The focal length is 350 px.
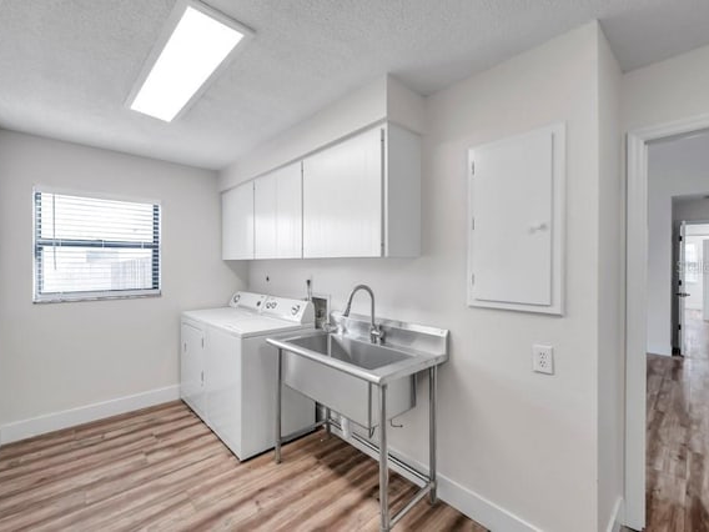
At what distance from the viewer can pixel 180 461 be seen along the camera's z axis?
2.37 meters

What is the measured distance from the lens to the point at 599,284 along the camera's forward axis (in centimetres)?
148

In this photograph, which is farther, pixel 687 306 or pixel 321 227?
pixel 687 306

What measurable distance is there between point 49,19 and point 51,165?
181cm

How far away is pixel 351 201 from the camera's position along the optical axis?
6.93 feet

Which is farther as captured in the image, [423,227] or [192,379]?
[192,379]

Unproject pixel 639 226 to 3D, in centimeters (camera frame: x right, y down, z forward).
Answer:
(144, -20, 177)

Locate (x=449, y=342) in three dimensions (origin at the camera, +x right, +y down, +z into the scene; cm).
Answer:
(54, 44, 198)

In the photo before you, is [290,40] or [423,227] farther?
[423,227]

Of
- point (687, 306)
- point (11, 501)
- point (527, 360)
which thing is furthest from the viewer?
point (687, 306)

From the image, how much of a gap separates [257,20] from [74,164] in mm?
2407

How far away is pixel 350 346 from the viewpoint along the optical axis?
2.49m

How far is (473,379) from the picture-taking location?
1.88 m

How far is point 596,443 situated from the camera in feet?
4.80

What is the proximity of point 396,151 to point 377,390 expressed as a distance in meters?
1.28

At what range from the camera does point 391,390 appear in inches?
72.5

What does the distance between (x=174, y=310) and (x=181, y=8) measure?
2.73 meters

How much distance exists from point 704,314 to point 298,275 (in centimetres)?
909

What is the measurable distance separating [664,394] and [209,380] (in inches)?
172

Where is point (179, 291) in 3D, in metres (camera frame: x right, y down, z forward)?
(-1.74, 0.25, 3.41)

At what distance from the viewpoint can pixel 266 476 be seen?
7.26 ft

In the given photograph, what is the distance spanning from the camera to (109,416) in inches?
118

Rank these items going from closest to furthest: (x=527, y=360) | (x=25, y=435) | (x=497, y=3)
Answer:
(x=497, y=3)
(x=527, y=360)
(x=25, y=435)
